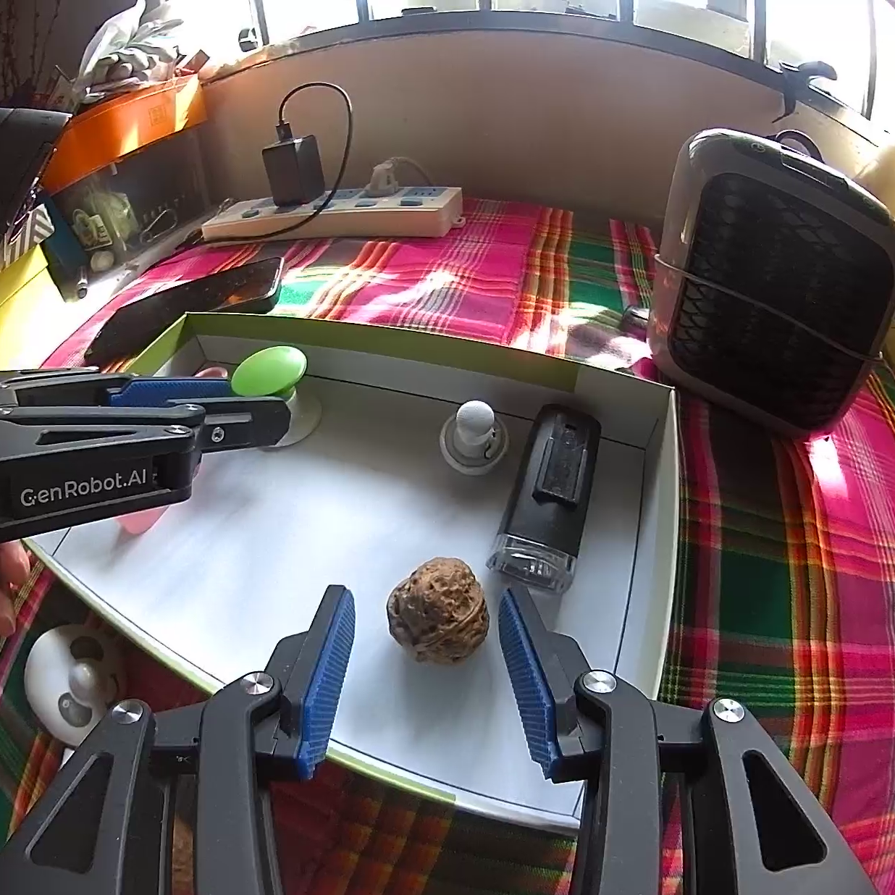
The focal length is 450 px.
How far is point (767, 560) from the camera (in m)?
0.14
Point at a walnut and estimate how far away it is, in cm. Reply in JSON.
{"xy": [439, 619], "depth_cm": 11.1}
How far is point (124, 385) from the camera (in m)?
0.15
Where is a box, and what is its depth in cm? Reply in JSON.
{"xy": [234, 570], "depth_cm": 15.3}
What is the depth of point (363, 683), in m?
0.13
